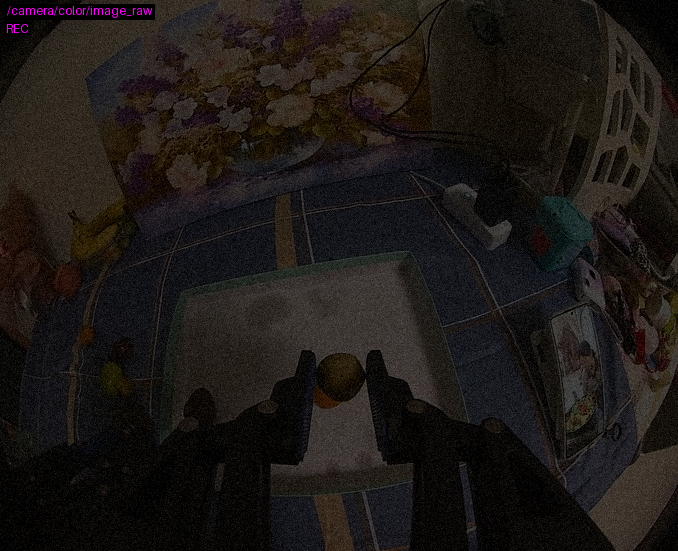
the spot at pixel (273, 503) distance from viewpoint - 7 inches
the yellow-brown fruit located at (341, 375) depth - 4 inches
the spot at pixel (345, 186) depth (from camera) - 16 inches
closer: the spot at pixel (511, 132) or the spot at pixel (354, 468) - The spot at pixel (354, 468)
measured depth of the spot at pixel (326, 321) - 11 inches
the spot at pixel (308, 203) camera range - 15 inches
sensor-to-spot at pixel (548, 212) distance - 10 inches
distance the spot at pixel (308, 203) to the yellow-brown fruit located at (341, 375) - 13 inches
